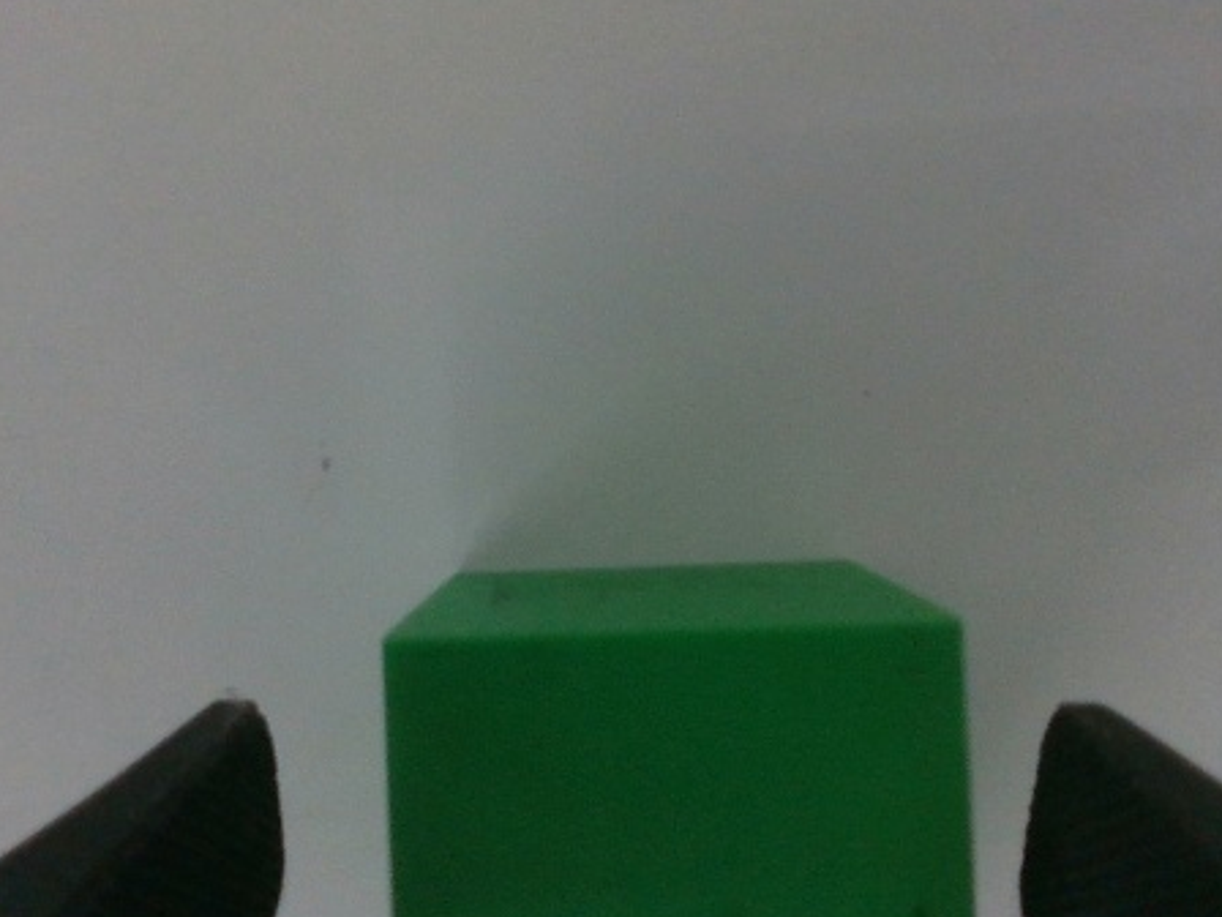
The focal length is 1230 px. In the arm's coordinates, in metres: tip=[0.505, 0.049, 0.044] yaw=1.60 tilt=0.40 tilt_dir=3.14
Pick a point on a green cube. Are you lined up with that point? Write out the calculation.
Green cube: at (675, 765)
Where the gripper would land: (641, 816)
Gap right in the picture ≈ 0.001 m
Gap up in the picture ≈ 0.008 m
Picture right, in the arm's axes = (cos(yaw), sin(yaw)) = (cos(1.60), sin(1.60)) = (-0.029, 1.000)
Picture up, in the arm's axes = (-sin(yaw), cos(yaw)) = (-1.000, -0.029)
Move = gap right * picture right + gap up * picture up = 0.001 * (-0.029, 1.000) + 0.008 * (-1.000, -0.029) = (-0.008, 0.001) m
Goal = tip + move = (0.505, 0.049) + (-0.008, 0.001) = (0.497, 0.050) m
Length of the move = sqrt((-0.008)^2 + 0.001^2) = 0.008 m
Lined up (within 0.02 m)? 0.008 < 0.02, so yes
